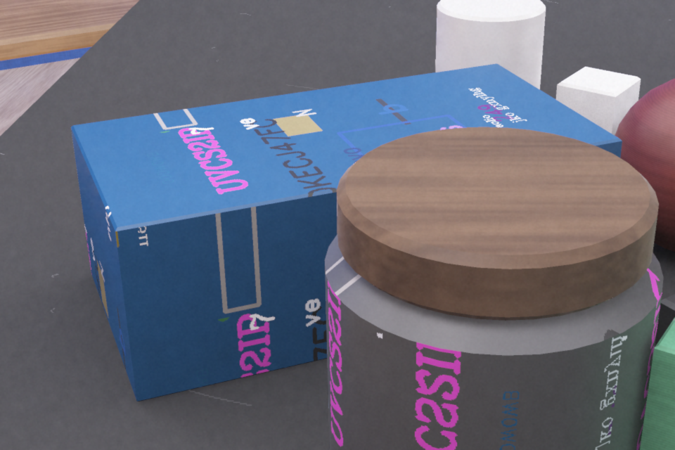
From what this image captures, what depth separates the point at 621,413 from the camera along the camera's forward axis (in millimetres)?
232

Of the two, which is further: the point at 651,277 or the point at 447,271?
the point at 651,277

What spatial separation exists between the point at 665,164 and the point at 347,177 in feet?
0.56

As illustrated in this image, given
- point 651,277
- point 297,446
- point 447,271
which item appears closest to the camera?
point 447,271

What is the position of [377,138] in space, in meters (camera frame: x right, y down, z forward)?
(0.013, -0.029, 0.354)

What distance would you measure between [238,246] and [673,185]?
0.16 m

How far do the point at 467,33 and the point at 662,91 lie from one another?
3.73 inches

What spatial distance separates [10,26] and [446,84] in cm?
131.0

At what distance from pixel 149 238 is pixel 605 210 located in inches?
5.33

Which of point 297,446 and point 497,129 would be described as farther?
point 297,446

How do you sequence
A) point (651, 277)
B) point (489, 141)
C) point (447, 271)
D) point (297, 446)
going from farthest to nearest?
point (297, 446) → point (489, 141) → point (651, 277) → point (447, 271)

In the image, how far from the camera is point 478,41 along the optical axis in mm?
446

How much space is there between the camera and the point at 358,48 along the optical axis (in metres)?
0.63

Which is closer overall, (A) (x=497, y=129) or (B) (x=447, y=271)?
(B) (x=447, y=271)

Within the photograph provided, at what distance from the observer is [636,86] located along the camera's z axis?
1.625 feet

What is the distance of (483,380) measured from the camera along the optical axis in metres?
0.22

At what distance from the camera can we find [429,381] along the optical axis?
0.722 ft

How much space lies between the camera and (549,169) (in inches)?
9.59

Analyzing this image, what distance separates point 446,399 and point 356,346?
0.078 feet

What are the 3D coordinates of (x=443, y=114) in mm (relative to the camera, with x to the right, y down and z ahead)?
(37, -38, 372)

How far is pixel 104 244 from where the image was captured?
0.33 meters

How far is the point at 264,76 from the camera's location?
59.3cm

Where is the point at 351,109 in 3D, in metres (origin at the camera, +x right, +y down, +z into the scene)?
(0.005, -0.041, 0.378)
